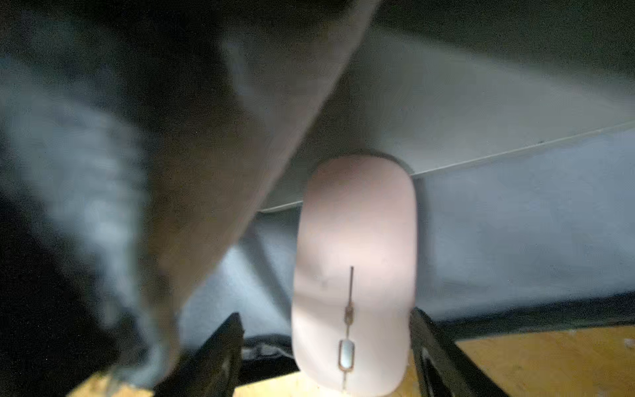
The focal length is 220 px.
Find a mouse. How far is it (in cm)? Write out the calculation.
Position in the image: (356, 257)
Endpoints: (294, 271), (415, 279)
Size in the image = sqrt((415 - 294)^2 + (279 - 271)^2) = 121 px
Real size ≈ 5.8 cm
Distance = focal length * real size / size in the image = 220 * 5.8 / 121 = 10.5 cm
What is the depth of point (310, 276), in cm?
11.0
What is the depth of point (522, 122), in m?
0.117
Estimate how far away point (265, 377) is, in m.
0.132
